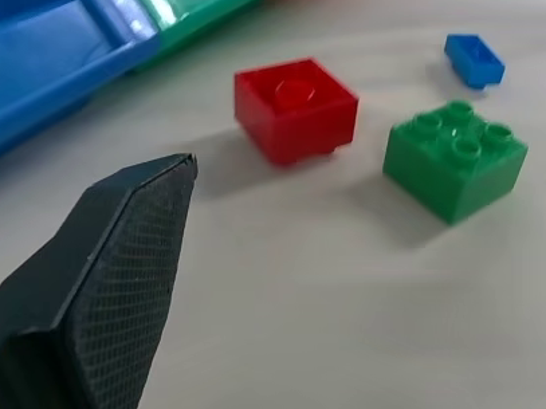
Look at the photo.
If I want to set a napkin beside the green block seen at <456, 161> on the side facing the red block seen at <295, 110>, which side of the green block seen at <456, 161> is that in the image, right or left?
left
Would a hand coming straight in from the right edge of the frame pass the red block seen at <295, 110>'s horizontal position before reaching the green block seen at <456, 161>'s?
no
